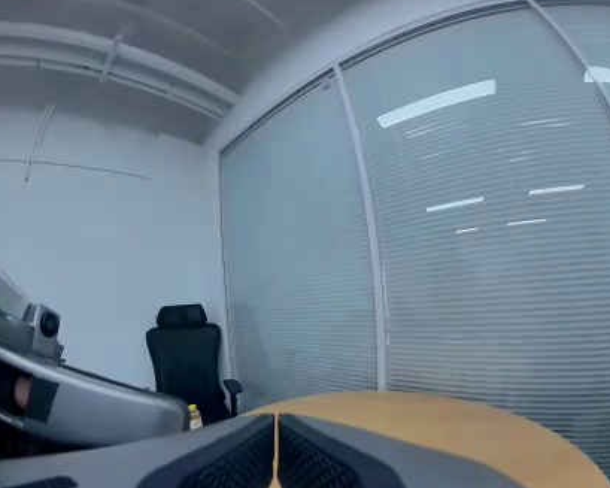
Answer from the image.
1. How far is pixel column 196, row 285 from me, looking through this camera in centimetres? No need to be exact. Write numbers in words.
one hundred sixty-two centimetres
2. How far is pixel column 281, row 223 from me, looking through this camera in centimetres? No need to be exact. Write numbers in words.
one hundred twenty-nine centimetres
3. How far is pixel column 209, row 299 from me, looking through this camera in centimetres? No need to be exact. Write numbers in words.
one hundred sixty-two centimetres
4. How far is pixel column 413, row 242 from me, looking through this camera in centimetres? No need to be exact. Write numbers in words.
eighty-six centimetres
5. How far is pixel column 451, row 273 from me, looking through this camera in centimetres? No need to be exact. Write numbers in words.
seventy-six centimetres
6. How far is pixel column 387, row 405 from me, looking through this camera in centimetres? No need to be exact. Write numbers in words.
sixty-four centimetres
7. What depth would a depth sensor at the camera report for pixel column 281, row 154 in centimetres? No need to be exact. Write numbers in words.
one hundred thirty-seven centimetres
